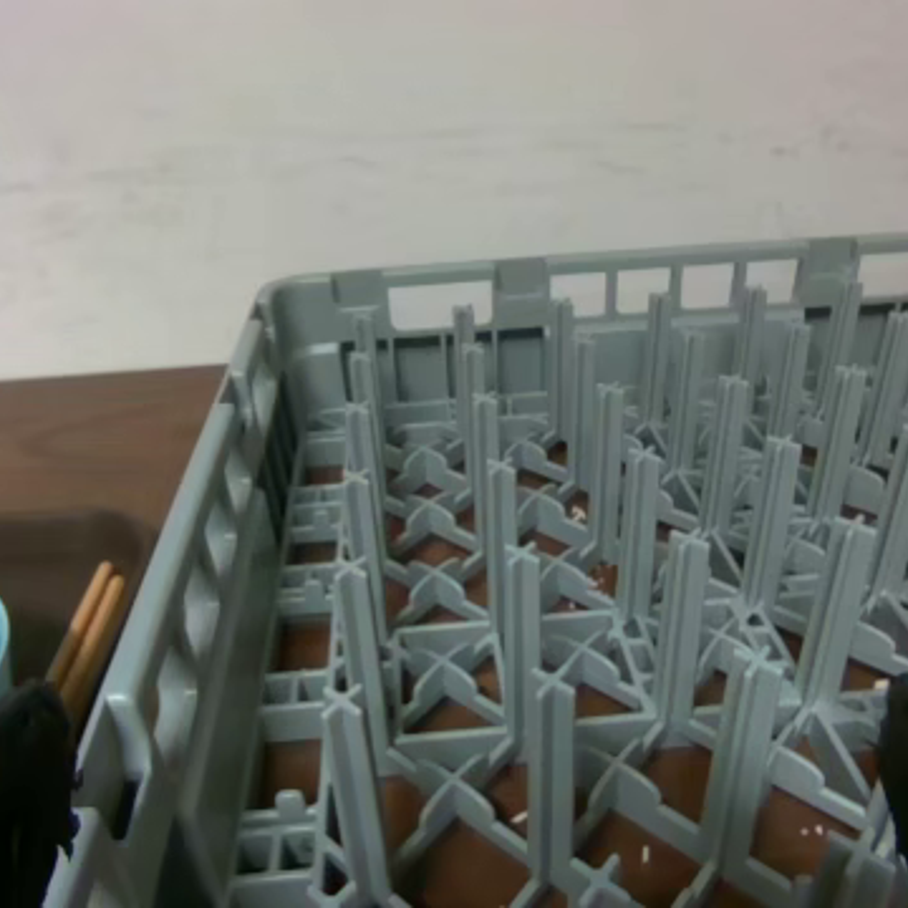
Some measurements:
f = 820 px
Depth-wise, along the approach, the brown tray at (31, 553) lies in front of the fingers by 28.2 cm.
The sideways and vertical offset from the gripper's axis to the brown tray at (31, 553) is 22.0 cm to the left and 14.9 cm down.
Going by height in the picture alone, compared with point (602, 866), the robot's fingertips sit higher.
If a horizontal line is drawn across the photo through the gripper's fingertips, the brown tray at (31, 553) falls above it.
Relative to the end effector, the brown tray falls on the left.
